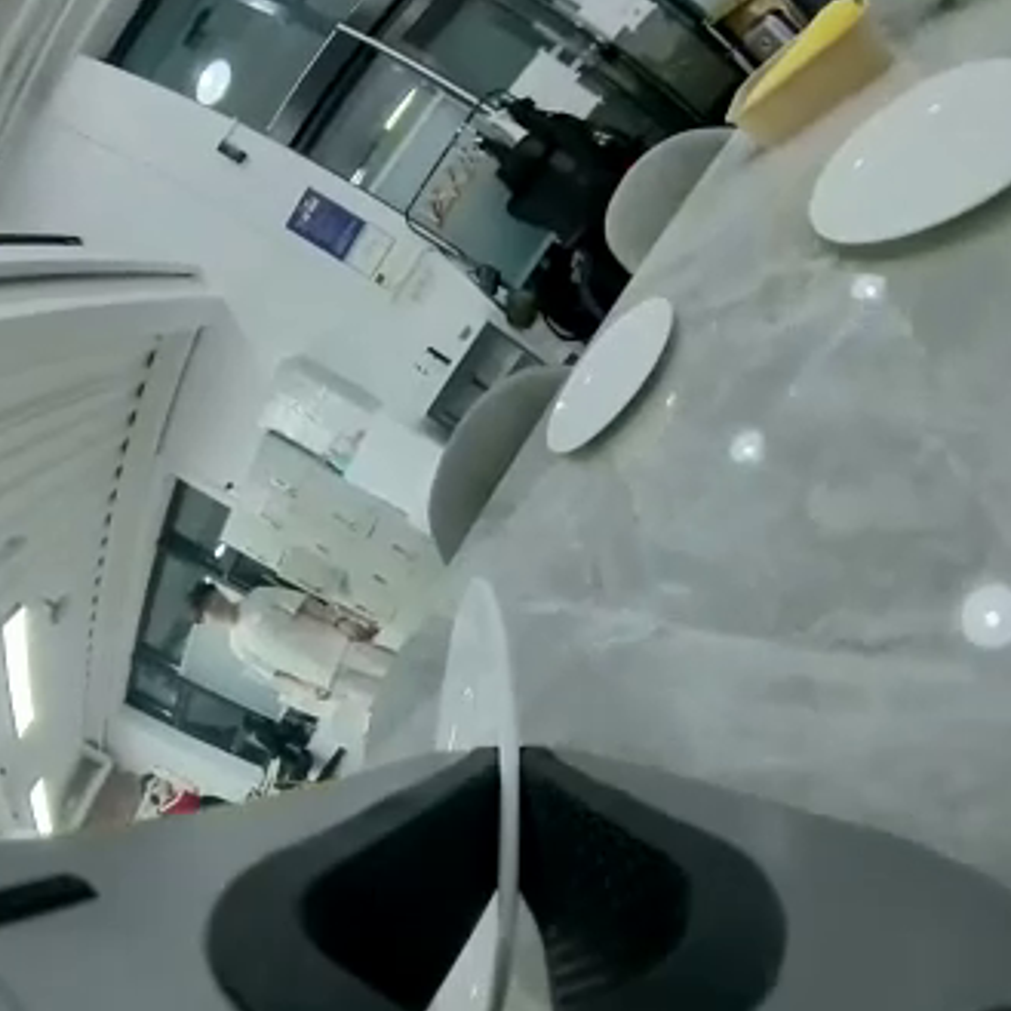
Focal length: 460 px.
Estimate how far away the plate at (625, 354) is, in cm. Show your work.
True size ≈ 15.4 cm
Opposite edges: (557, 450), (662, 302)
Size in pixels = √((662 − 557)² + (450 − 302)²) = 181 px
Distance from the camera = focal length × true size / size in pixels = 460 × 15.4 / 181 = 39.1 cm
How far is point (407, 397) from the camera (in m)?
3.06
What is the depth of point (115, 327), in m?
1.74
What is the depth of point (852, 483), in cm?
14.3
